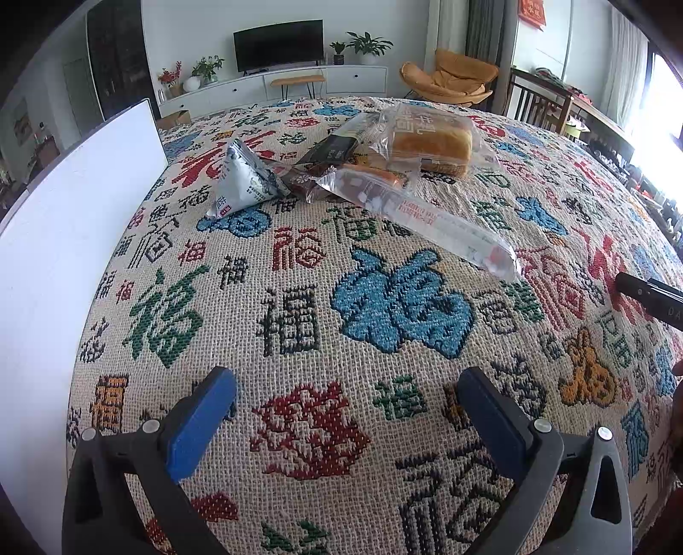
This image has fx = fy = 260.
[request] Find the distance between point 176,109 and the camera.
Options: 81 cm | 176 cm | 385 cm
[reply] 176 cm
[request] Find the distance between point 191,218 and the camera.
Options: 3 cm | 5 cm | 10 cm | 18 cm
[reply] 18 cm
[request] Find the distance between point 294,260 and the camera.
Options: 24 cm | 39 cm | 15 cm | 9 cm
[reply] 15 cm
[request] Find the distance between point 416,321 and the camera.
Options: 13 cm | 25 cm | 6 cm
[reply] 13 cm
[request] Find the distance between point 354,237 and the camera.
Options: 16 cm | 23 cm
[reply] 16 cm
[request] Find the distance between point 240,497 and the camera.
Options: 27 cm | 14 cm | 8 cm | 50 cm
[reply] 8 cm
